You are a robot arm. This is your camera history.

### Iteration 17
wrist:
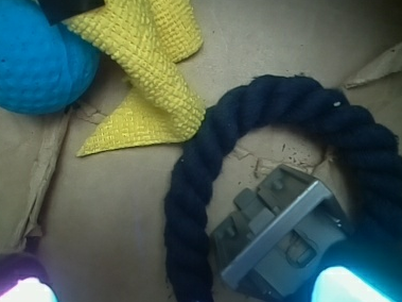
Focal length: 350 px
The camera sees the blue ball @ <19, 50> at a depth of 0.096 m.

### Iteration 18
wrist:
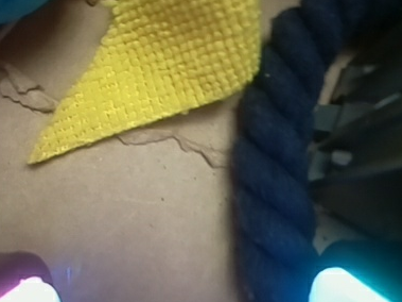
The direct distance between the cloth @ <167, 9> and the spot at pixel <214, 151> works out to 0.035 m.
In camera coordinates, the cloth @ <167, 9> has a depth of 0.069 m.
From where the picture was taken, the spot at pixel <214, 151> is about 0.086 m away.
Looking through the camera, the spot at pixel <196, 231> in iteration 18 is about 0.082 m away.
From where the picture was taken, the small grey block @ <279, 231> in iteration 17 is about 0.116 m away.
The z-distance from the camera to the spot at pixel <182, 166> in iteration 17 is 0.135 m.
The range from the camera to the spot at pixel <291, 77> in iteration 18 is 0.078 m.
